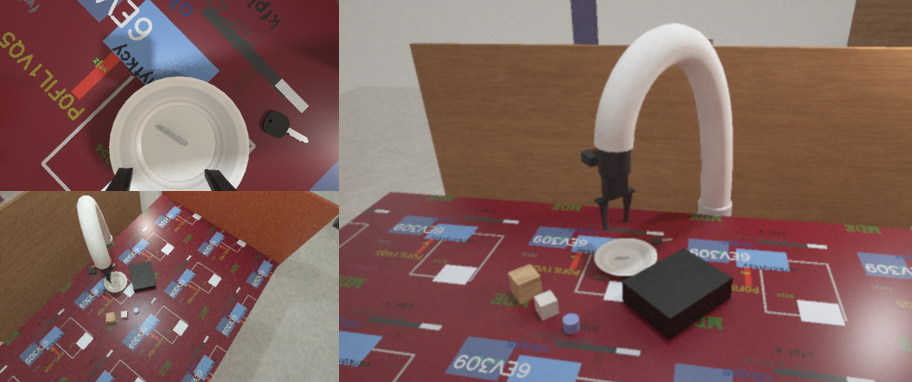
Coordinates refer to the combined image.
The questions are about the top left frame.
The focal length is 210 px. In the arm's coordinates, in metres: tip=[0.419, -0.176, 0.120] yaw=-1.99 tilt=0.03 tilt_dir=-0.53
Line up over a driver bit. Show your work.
Driver bit: at (174, 136)
Where the gripper would land: (162, 133)
Error right in the image: about 0.012 m
Error up in the image: about -0.001 m
Image right, in the arm's axes = (cos(yaw), sin(yaw)) = (cos(-1.99), sin(-1.99)) = (-0.407, -0.913)
Image up, in the arm's axes = (-sin(yaw), cos(yaw)) = (0.913, -0.407)
Move = error right * image right + error up * image up = 0.012 * (-0.407, -0.913) + (-0.001) * (0.913, -0.407) = (-0.006, -0.011) m
Goal = tip + move = (0.419, -0.176) + (-0.006, -0.011) = (0.413, -0.187) m
Distance to move = sqrt((-0.006)^2 + (-0.011)^2) = 0.013 m
Lined up to begin with (within 0.02 m)? 0.013 < 0.02, so yes
